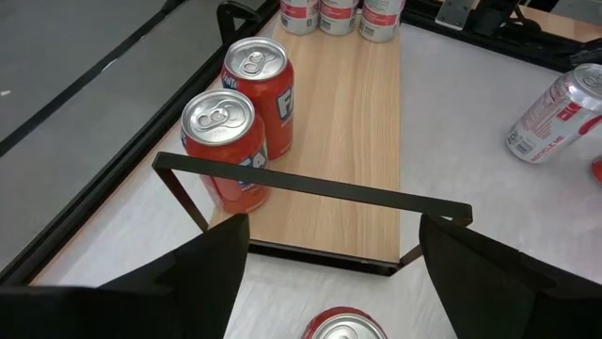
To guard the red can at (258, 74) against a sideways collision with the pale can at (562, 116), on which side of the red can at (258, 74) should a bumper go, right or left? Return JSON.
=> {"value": "right"}
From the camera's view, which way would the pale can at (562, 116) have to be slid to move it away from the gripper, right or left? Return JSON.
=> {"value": "right"}
